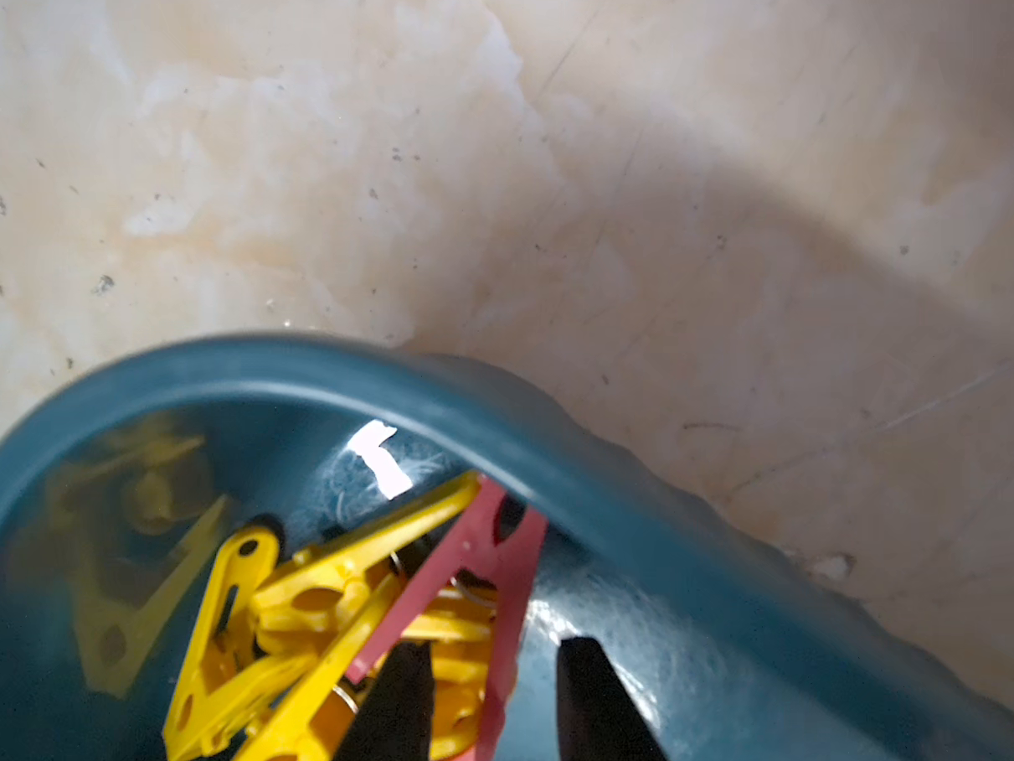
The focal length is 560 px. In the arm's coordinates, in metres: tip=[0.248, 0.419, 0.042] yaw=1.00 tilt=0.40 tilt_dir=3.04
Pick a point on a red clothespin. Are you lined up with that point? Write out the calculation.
Red clothespin: pixel (488, 557)
Spot straight below the gripper: (497, 654)
Offset right in the image ≈ -0.001 m
Offset up in the image ≈ 0.018 m
Image right, in the arm's axes = (cos(yaw), sin(yaw)) = (cos(1.00), sin(1.00)) = (0.540, 0.841)
Image up, in the arm's axes = (-sin(yaw), cos(yaw)) = (-0.841, 0.540)
Move = offset right × image right + offset up × image up = -0.001 × (0.540, 0.841) + 0.018 × (-0.841, 0.540) = (-0.016, 0.009) m
New position = tip + move = (0.248, 0.419) + (-0.016, 0.009) = (0.232, 0.428) m
Distance to move = √((-0.016)² + 0.009²) = 0.018 m
Lined up (within 0.02 m)? 0.018 < 0.02, so yes
